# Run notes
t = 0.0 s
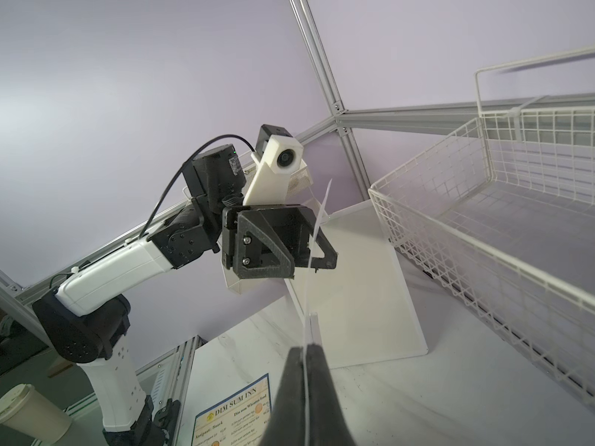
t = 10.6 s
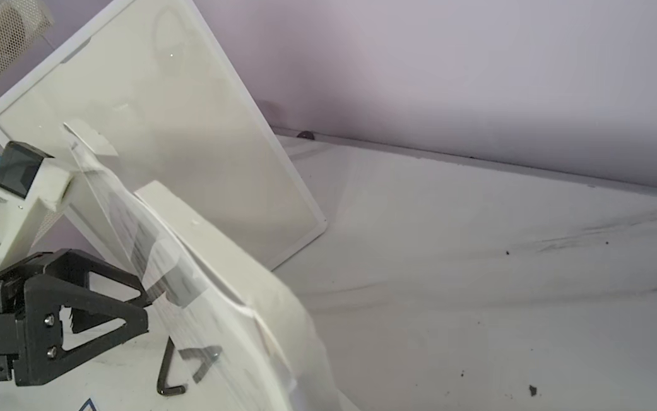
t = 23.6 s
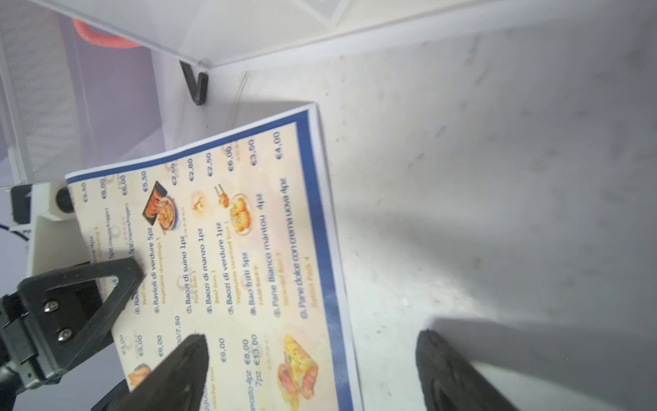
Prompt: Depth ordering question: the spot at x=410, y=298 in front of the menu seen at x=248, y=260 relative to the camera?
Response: Yes.

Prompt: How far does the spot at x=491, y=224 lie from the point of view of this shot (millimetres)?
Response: 80 mm.

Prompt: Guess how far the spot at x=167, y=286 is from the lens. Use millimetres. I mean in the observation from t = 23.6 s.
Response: 181 mm.

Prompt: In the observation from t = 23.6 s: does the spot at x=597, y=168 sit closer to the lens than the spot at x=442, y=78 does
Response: Yes.

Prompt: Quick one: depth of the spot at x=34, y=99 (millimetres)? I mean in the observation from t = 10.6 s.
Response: 379 mm.

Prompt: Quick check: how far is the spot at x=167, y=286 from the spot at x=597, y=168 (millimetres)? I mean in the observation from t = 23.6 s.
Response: 219 mm.

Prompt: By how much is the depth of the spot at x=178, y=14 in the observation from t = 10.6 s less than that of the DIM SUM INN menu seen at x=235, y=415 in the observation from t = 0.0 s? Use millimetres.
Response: 179 mm.

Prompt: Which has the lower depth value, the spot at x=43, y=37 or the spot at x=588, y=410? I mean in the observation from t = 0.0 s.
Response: The spot at x=588, y=410.

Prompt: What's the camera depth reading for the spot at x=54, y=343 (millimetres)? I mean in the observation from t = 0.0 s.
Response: 408 mm.

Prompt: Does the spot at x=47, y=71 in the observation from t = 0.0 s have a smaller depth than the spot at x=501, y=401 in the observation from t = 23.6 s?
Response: No.

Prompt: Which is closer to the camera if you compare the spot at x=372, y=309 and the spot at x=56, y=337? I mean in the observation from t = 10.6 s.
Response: The spot at x=56, y=337.

